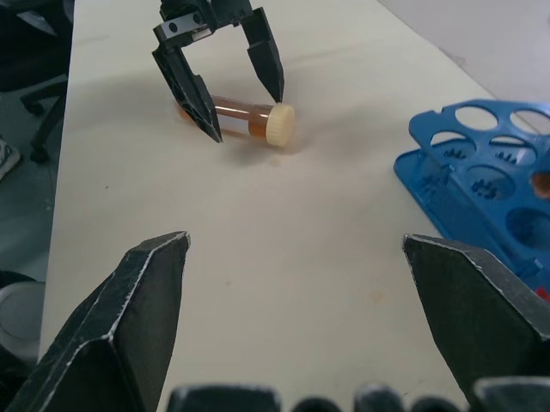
Query: Please tell me how long the ribbed cream cap seen at (x=281, y=122) is. Give it in centimetres. Tell me briefly.
Result: Approximately 3.4 cm.
